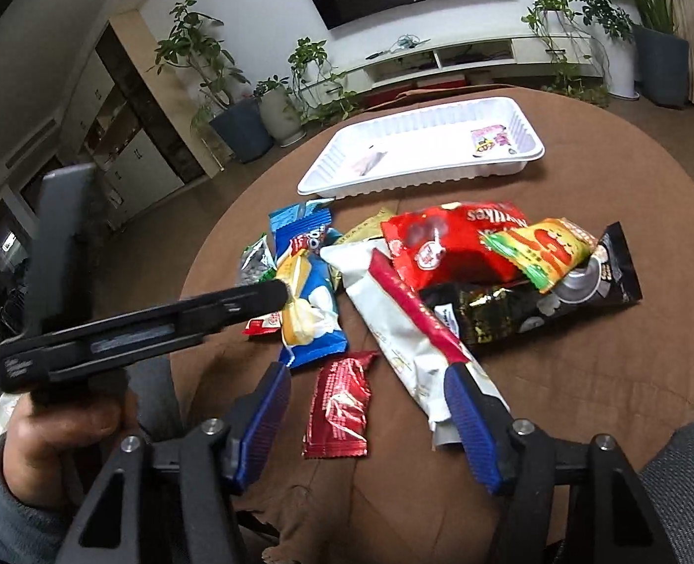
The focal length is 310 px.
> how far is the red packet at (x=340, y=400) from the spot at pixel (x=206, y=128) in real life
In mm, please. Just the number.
3051
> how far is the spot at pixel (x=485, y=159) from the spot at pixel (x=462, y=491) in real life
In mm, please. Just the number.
273
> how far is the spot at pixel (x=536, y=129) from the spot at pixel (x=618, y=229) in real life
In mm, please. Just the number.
256
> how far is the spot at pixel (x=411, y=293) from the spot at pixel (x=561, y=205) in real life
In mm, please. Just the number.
177
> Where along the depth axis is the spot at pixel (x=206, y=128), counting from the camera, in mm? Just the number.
2428
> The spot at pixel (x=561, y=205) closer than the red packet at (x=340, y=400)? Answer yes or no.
no
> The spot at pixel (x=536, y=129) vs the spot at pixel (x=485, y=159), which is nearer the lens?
spot at pixel (x=485, y=159)
